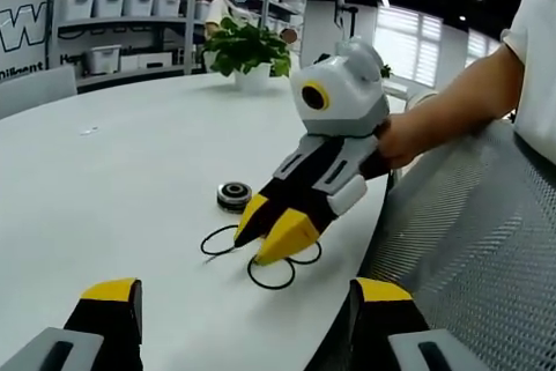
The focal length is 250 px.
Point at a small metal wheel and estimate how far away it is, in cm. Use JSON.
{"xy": [235, 194], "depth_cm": 28.5}
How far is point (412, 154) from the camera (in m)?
0.216
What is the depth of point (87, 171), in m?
0.325
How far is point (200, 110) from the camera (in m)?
0.658
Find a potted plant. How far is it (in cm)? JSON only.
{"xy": [244, 51], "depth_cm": 85.4}
